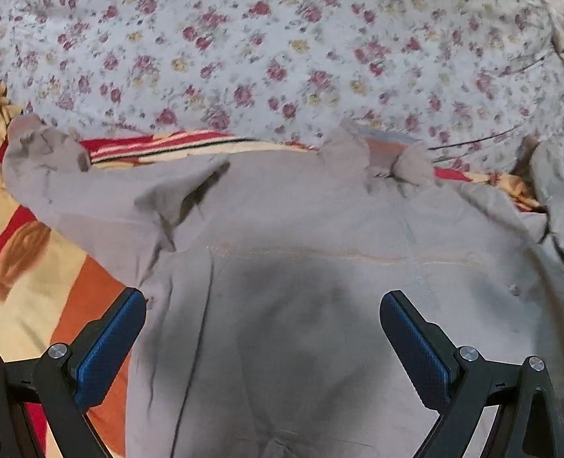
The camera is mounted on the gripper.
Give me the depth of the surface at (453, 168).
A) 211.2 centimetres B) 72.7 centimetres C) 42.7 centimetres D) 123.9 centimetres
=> C
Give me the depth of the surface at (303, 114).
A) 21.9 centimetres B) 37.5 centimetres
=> B
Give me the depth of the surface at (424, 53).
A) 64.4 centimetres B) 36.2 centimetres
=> B
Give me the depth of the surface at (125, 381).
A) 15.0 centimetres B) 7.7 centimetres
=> A
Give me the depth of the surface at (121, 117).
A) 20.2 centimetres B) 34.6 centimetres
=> B
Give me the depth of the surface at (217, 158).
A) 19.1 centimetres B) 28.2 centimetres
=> B
